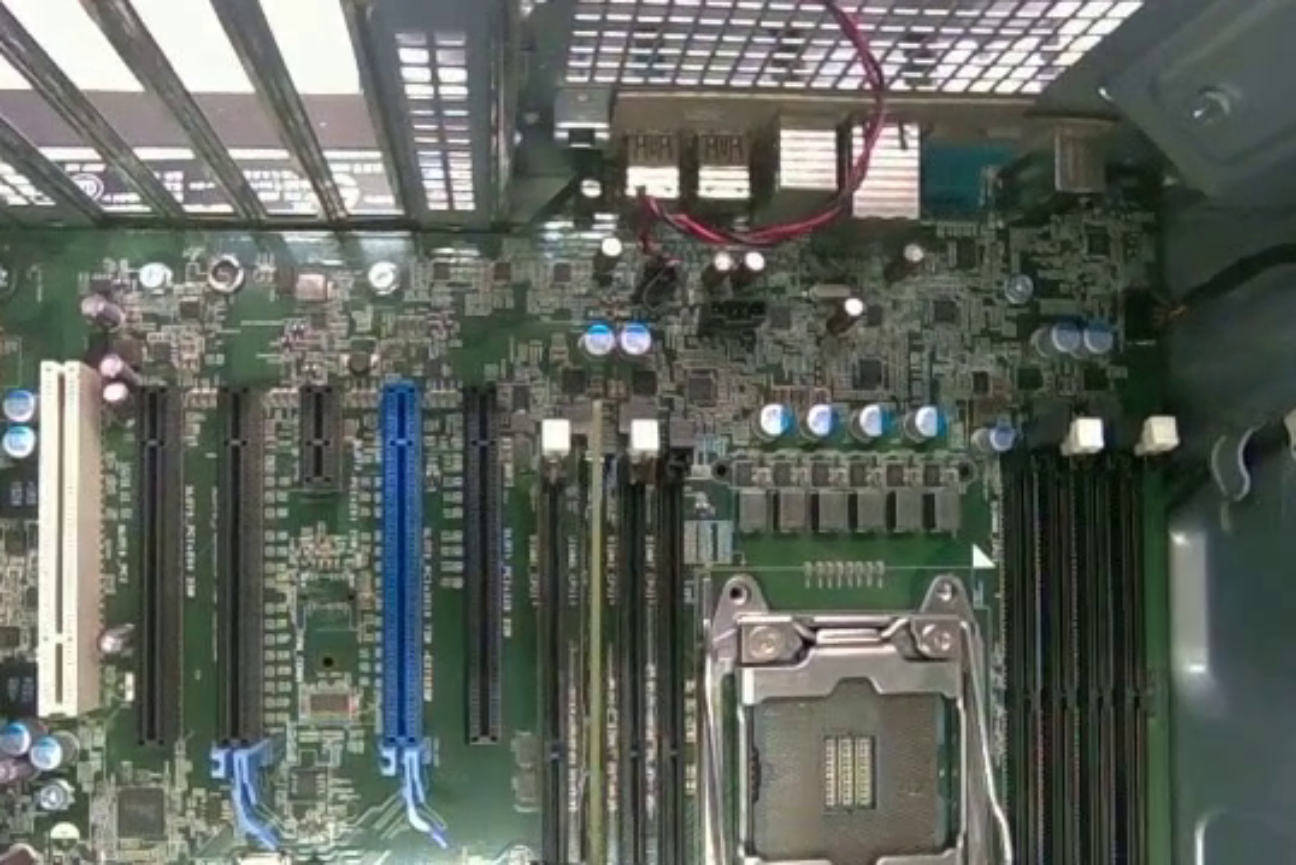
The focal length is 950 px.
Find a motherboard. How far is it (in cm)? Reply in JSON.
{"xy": [408, 569], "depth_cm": 24.2}
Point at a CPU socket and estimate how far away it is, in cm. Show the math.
Pixel: (851, 820)
Edge pixels: (702, 769), (993, 769)
Span in pixels = 993 − 702 = 291 px
Physical span ≈ 7.9 cm
Distance from the camera = focal length × physical span / span in pixels = 950 × 7.9 / 291 = 25.8 cm
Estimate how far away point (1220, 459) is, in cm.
24.1
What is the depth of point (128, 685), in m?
0.241
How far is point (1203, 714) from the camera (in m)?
0.249
